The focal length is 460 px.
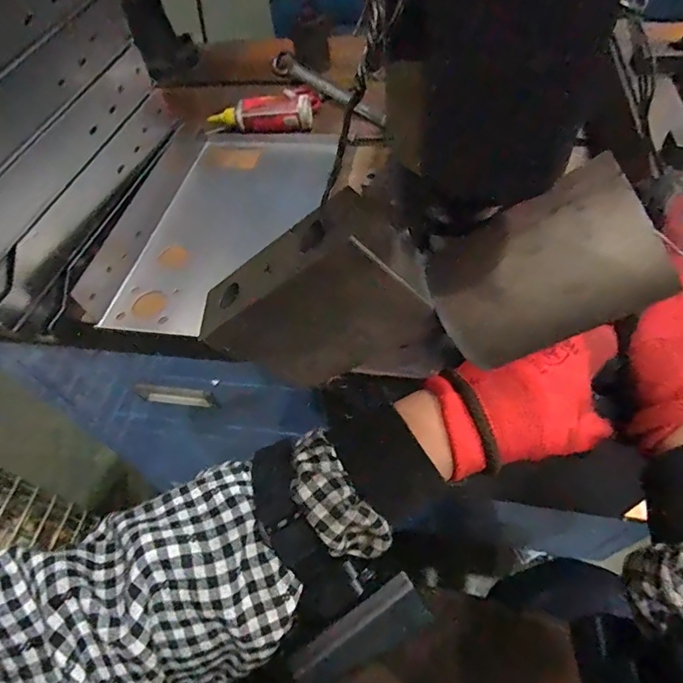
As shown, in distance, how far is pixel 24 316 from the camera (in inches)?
15.83

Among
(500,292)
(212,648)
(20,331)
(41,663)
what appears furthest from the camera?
(20,331)

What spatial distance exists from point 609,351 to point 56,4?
0.488 m

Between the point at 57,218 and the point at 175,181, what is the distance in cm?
15.6

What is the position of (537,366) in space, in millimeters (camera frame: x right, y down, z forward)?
(97, 12, 228)

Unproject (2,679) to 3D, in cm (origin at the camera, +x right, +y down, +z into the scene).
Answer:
(-12.4, 12.4, 16.9)

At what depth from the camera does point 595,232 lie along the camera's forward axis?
0.121m

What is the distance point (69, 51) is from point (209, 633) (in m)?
0.463

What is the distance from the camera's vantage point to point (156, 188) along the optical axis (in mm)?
517

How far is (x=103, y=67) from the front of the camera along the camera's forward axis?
437 mm

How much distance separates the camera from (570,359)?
224mm

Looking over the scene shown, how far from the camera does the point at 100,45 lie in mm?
432

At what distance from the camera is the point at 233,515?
22.0 cm

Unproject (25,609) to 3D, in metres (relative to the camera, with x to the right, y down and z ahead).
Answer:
(-0.139, 0.117, 0.202)

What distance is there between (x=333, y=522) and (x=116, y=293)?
0.361 m

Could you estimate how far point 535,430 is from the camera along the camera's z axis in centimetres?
22.4

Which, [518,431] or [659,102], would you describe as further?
[659,102]

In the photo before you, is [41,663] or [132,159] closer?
[41,663]

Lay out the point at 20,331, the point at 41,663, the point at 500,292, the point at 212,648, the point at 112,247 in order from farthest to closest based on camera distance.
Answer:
1. the point at 112,247
2. the point at 20,331
3. the point at 212,648
4. the point at 41,663
5. the point at 500,292

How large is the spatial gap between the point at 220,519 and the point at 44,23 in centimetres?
41.6

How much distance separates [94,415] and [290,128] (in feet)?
2.437

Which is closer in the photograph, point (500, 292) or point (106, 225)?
point (500, 292)

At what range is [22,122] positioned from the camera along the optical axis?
1.200ft
